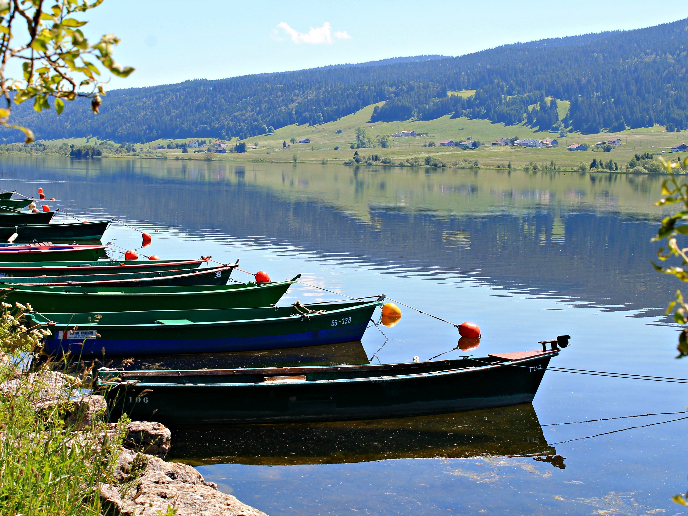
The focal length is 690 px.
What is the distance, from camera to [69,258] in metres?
25.8

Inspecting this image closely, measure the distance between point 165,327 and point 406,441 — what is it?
6.67 metres

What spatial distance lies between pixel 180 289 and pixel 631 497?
12.4 metres

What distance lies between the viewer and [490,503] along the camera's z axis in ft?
35.0

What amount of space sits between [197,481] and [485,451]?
19.1 feet

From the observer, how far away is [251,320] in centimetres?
1712

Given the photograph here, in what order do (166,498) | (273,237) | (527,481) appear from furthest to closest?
(273,237) > (527,481) > (166,498)

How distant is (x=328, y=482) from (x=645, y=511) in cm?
493

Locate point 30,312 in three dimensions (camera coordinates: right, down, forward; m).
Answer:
(-6.40, 1.12, 13.97)

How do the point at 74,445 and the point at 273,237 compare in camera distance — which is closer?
the point at 74,445

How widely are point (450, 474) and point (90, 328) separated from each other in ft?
28.1

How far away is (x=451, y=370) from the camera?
1371 cm

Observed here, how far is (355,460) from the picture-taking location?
11.8m

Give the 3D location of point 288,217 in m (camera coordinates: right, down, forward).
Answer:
(-4.07, -2.91, 50.06)

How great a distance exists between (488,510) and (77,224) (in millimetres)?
25979

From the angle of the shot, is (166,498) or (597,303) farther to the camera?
(597,303)

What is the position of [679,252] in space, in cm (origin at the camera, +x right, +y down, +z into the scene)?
(136, -2, 281)

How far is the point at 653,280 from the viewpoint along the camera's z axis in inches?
1211

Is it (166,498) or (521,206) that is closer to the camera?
(166,498)

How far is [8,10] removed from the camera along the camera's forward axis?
2.57 m

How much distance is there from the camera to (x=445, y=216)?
5430 cm

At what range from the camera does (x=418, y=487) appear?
1105cm

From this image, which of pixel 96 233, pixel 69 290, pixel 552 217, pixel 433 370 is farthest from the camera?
pixel 552 217
